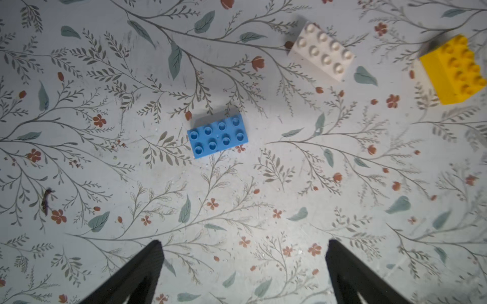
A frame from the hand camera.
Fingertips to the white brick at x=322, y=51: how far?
19.8 cm

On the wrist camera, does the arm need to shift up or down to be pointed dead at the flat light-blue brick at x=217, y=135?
up

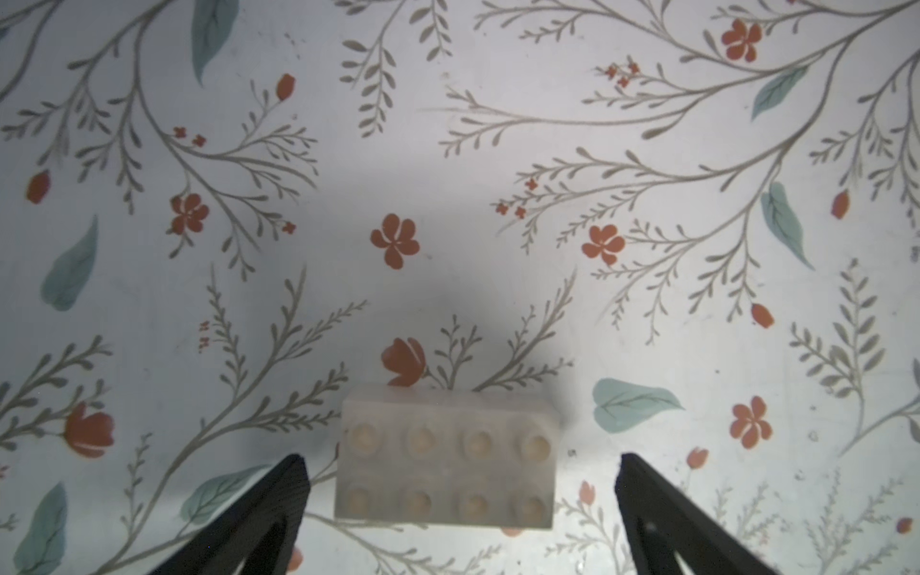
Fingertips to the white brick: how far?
0.7 cm

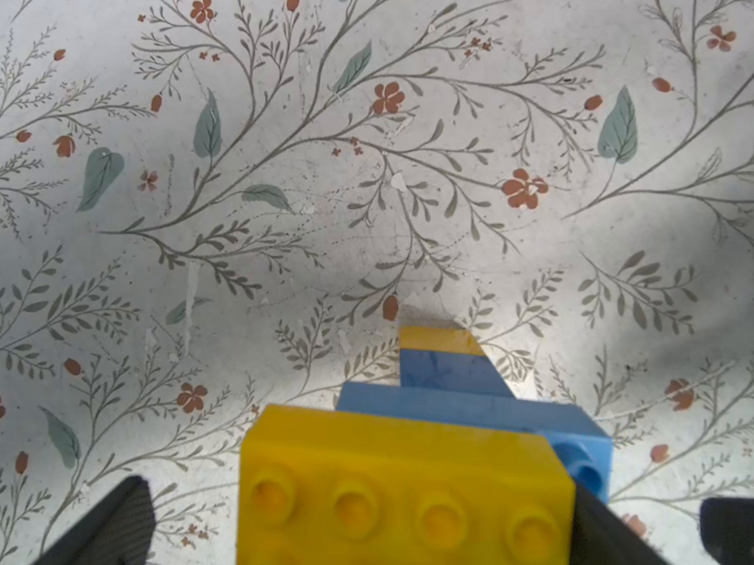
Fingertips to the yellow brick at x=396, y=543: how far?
1.8 cm

